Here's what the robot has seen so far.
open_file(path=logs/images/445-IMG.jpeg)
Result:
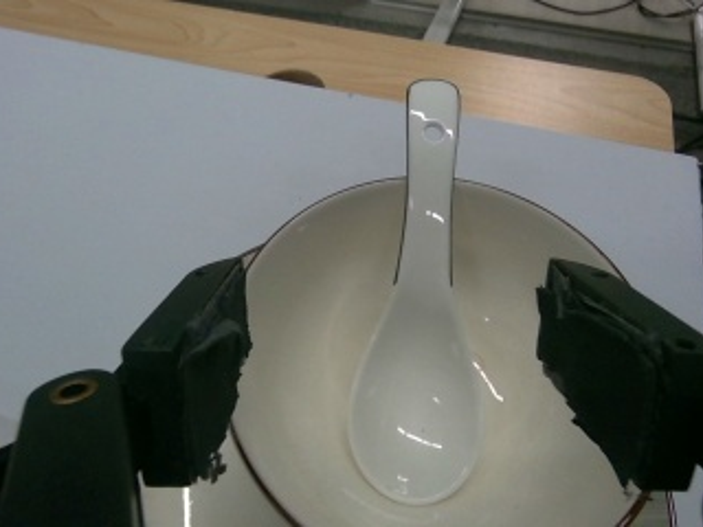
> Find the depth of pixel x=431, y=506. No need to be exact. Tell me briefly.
Pixel x=431, y=506 lies at roughly 15 centimetres from the camera.
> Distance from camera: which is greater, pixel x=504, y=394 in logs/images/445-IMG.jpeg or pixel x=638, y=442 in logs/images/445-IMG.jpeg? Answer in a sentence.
Comparing pixel x=638, y=442 in logs/images/445-IMG.jpeg and pixel x=504, y=394 in logs/images/445-IMG.jpeg, the more distant object is pixel x=504, y=394 in logs/images/445-IMG.jpeg.
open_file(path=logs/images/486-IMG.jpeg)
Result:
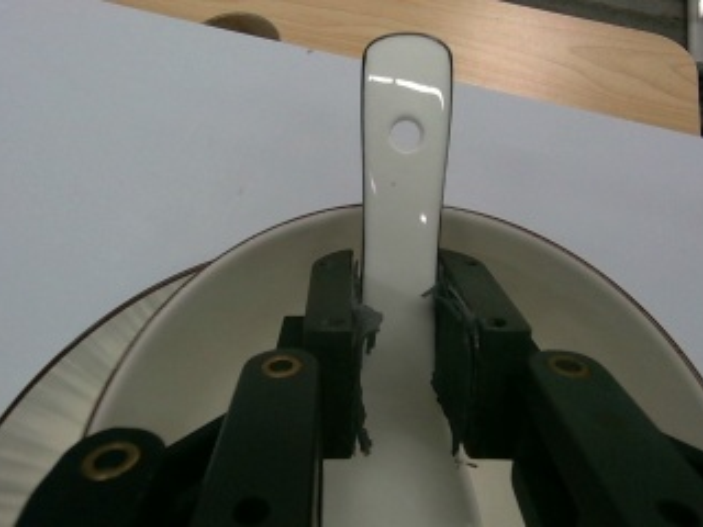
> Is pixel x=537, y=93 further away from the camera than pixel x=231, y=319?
Yes.
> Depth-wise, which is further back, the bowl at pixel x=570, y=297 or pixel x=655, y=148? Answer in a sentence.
Given the bowl at pixel x=570, y=297 and pixel x=655, y=148, the farther one from the lens is pixel x=655, y=148.
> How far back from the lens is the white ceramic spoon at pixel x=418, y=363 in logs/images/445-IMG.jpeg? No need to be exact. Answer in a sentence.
The range from the camera to the white ceramic spoon at pixel x=418, y=363 in logs/images/445-IMG.jpeg is 16 centimetres.
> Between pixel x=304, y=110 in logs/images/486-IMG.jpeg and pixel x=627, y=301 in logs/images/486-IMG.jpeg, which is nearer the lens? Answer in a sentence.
Comparing pixel x=627, y=301 in logs/images/486-IMG.jpeg and pixel x=304, y=110 in logs/images/486-IMG.jpeg, the smaller distance from the camera belongs to pixel x=627, y=301 in logs/images/486-IMG.jpeg.
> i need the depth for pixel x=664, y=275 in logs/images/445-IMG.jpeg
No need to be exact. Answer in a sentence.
Relative to the camera, pixel x=664, y=275 in logs/images/445-IMG.jpeg sits at a depth of 22 centimetres.
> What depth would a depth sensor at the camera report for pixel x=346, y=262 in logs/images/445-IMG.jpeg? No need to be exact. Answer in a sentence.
The photo places pixel x=346, y=262 in logs/images/445-IMG.jpeg at a depth of 16 centimetres.
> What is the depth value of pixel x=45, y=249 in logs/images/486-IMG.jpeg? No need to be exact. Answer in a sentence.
The distance from the camera to pixel x=45, y=249 in logs/images/486-IMG.jpeg is 18 centimetres.
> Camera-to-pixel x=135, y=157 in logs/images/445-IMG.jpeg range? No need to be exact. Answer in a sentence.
In camera coordinates, pixel x=135, y=157 in logs/images/445-IMG.jpeg has a depth of 27 centimetres.
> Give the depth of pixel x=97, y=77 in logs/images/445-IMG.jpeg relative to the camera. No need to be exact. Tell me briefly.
Pixel x=97, y=77 in logs/images/445-IMG.jpeg is at a depth of 31 centimetres.
